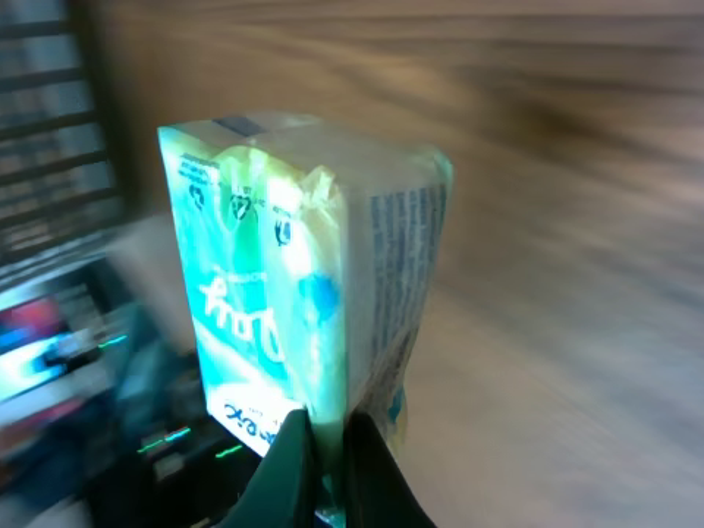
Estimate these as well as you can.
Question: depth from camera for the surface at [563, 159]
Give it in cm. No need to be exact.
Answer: about 13cm

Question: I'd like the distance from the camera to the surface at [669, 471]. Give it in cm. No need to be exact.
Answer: about 14cm

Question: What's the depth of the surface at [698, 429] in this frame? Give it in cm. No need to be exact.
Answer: about 12cm

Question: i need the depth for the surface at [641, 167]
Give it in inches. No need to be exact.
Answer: about 4in

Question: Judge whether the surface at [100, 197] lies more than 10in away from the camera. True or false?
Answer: true

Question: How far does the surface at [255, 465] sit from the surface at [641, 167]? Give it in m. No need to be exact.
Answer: about 0.45m

